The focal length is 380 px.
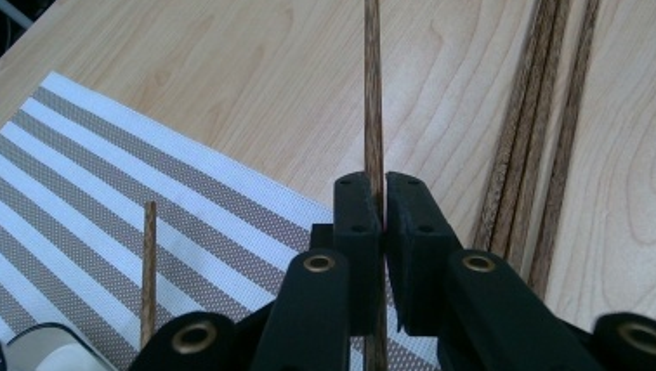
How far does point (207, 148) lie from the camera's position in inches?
8.72

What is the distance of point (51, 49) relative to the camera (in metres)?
0.310

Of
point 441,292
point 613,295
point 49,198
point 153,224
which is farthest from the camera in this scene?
point 49,198

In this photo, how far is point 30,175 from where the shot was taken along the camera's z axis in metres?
0.255

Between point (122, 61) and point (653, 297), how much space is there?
0.333 meters

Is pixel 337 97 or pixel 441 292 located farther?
pixel 337 97

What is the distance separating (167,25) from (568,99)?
267 millimetres

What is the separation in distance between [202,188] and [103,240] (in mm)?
65

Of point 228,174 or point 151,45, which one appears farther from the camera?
point 151,45

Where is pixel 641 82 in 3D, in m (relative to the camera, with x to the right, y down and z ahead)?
(0.143, -0.047, 0.166)

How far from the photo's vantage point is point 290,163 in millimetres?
201

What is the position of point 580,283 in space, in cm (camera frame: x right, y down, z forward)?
(9.8, 3.8, 14.2)

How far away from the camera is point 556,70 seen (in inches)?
6.91

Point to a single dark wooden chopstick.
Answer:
[372, 80]

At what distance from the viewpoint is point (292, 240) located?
0.183 metres

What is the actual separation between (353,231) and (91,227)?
203mm

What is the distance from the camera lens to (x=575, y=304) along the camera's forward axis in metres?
0.140

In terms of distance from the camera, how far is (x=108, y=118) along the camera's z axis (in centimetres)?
25.7
